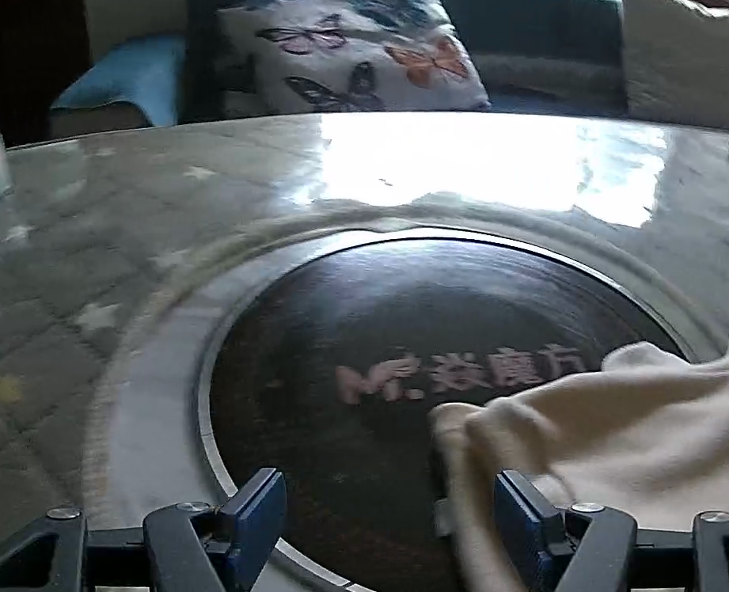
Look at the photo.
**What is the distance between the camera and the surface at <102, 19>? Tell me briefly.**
Its depth is about 65.2 inches.

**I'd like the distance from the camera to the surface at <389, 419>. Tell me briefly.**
About 9.3 inches.

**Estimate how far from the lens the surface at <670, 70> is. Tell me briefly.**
It's roughly 66.2 inches from the lens.

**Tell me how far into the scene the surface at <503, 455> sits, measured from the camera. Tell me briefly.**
Estimated at 7.6 inches.

